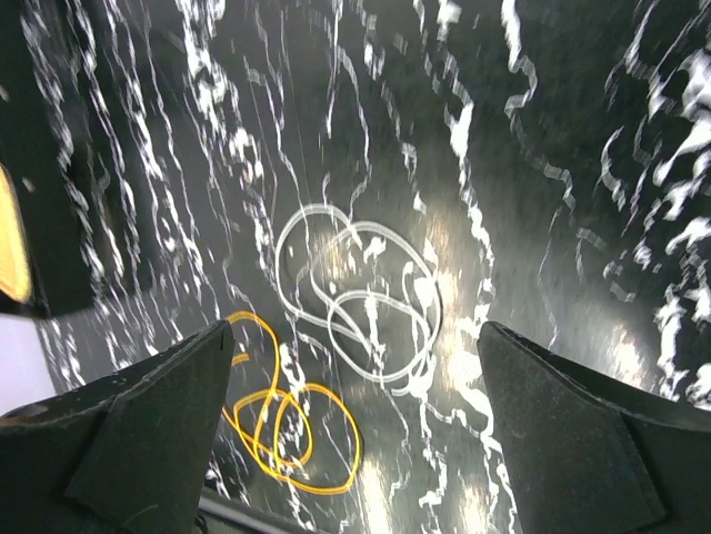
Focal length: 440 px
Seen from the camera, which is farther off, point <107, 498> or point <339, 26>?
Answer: Point <339, 26> is the more distant one.
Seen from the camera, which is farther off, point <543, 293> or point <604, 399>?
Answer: Point <543, 293> is the more distant one.
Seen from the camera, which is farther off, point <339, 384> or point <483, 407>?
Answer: Point <339, 384> is the more distant one.
